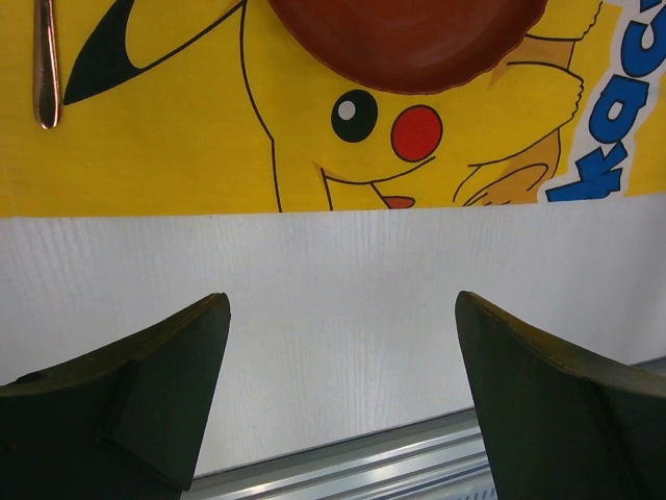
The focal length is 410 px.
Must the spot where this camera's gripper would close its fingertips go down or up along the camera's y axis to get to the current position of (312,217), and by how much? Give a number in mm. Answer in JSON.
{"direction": "up", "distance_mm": 40}

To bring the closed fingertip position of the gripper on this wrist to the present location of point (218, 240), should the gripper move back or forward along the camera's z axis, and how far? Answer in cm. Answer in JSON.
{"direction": "forward", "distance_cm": 9.8}

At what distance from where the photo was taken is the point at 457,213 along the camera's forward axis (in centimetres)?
29.0

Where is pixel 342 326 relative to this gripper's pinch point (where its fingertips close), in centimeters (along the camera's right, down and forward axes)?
(0.2, 3.7, 15.3)

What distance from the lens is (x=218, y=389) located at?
294 millimetres

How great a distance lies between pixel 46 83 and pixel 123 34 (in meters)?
0.04

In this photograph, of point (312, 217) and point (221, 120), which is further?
point (312, 217)

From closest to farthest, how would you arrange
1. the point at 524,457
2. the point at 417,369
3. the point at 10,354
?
the point at 524,457
the point at 10,354
the point at 417,369

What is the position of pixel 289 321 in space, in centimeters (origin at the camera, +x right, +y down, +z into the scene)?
(-3.4, 5.0, 28.7)

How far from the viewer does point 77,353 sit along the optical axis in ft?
0.83

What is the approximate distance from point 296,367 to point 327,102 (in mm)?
189

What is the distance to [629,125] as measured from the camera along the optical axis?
11.78 inches

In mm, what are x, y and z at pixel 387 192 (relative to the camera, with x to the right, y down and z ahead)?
(32, -38, 266)

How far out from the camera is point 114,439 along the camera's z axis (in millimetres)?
76

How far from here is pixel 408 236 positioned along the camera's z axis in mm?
286

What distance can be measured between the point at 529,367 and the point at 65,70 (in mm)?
228

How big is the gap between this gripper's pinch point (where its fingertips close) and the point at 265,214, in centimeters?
11.8

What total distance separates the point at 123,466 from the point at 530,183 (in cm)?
29.8

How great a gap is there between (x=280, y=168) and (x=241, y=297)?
0.294 feet

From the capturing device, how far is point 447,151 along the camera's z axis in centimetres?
26.5

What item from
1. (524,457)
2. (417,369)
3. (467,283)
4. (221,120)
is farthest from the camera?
(417,369)

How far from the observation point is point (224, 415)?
306 millimetres

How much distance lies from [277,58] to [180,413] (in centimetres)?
18.0

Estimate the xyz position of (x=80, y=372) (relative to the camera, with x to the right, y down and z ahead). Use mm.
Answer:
(-50, 24, 78)

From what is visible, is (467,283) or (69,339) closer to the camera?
(69,339)

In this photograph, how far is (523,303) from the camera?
1.145 feet

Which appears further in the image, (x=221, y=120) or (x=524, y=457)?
(x=221, y=120)
